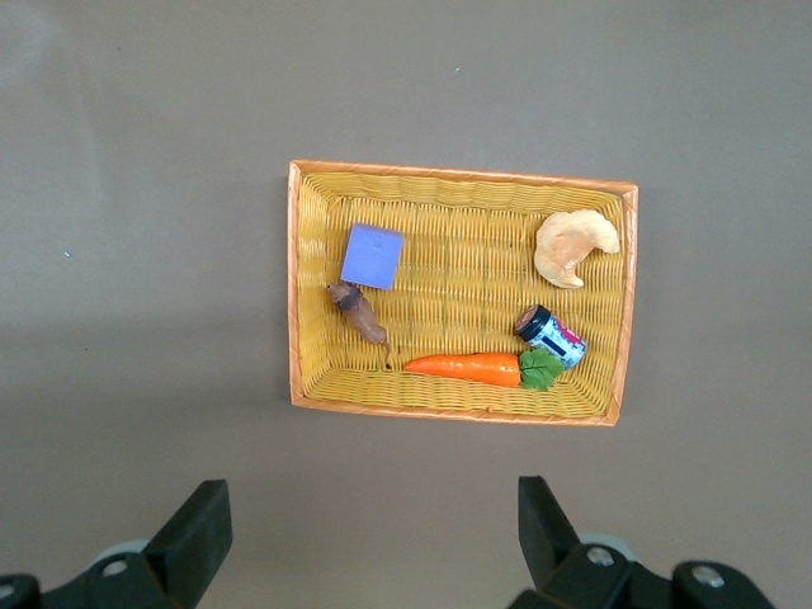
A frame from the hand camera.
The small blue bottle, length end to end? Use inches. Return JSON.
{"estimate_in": 3.3}
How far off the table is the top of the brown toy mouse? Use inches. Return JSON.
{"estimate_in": 3.1}
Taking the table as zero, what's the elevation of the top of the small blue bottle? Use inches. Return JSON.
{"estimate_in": 1.9}
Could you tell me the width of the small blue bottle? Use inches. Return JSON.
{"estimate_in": 1.5}
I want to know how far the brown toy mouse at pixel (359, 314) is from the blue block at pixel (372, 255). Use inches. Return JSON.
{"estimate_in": 2.7}
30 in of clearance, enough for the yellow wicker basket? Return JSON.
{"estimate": true}
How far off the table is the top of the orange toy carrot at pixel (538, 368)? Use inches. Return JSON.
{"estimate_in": 1.7}
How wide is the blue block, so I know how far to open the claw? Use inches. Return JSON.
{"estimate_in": 2.3}
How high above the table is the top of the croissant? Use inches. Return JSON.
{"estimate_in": 2.5}
